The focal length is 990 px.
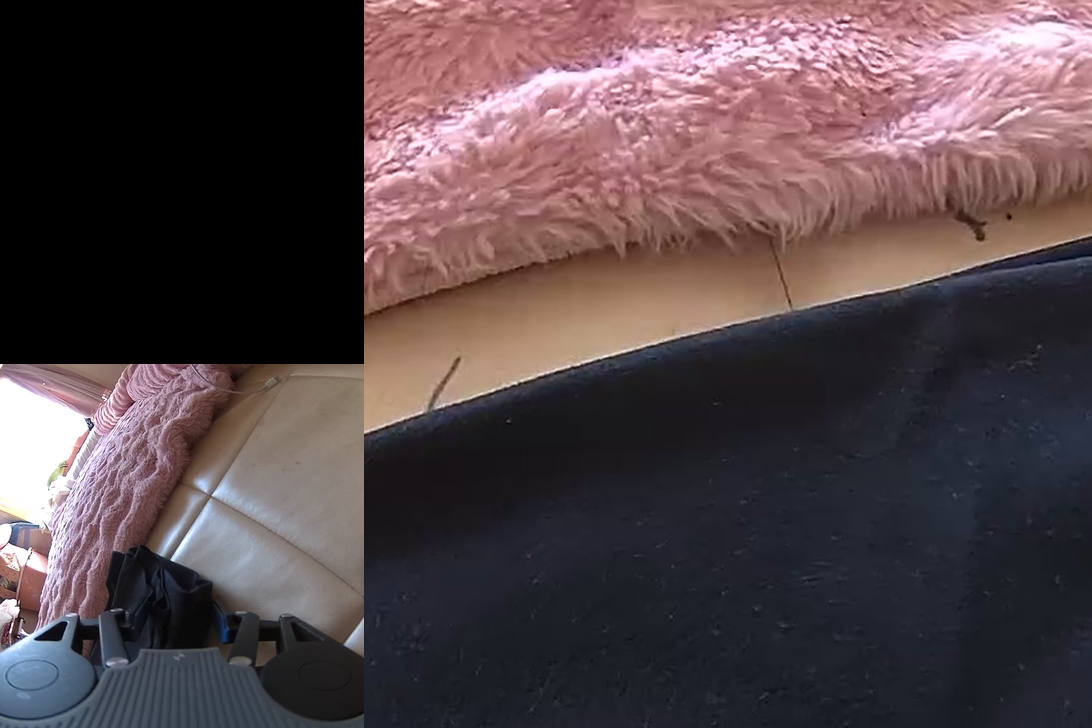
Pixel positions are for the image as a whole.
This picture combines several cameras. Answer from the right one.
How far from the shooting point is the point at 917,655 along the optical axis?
0.159 meters

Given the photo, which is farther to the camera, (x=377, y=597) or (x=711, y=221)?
(x=711, y=221)

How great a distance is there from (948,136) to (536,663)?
0.160 metres

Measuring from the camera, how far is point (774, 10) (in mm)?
272

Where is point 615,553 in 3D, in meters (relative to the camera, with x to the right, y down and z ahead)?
(-0.020, 0.033, 0.173)

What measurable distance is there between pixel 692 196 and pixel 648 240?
0.053 ft

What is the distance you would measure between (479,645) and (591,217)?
114mm

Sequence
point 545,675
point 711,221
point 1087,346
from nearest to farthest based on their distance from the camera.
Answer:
point 545,675 < point 1087,346 < point 711,221

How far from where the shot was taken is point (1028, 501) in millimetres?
172

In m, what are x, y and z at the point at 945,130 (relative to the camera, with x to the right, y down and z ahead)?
(0.053, -0.060, 0.241)

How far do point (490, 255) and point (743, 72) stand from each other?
0.251 feet

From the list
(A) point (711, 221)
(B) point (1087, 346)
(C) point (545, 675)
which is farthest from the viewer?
(A) point (711, 221)

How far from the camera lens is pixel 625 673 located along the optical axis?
0.527ft

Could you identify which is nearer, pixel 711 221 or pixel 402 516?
pixel 402 516

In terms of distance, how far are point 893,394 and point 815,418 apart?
0.016 m

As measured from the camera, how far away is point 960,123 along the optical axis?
0.242 metres

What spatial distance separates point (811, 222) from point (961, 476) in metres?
0.088

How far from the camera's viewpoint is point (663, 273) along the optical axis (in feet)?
0.812

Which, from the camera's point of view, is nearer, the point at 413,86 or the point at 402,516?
the point at 402,516

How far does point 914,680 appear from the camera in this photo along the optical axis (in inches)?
6.19

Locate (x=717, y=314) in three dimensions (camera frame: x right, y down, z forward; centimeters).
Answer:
(-0.3, -1.2, 24.0)

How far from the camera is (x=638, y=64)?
25.4 centimetres

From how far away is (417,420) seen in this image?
0.185 m
